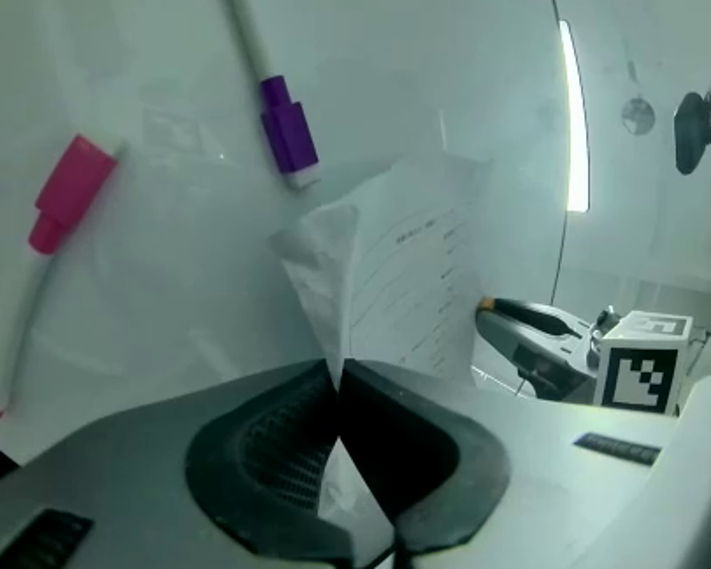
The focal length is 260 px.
From the camera, how far is the purple marker at pixel x=257, y=50? Answer: 6.7 cm
From the camera, how far is pixel x=534, y=123? Answer: 27.4 cm
From the camera, how far is pixel x=288, y=376? Answer: 9.5 cm
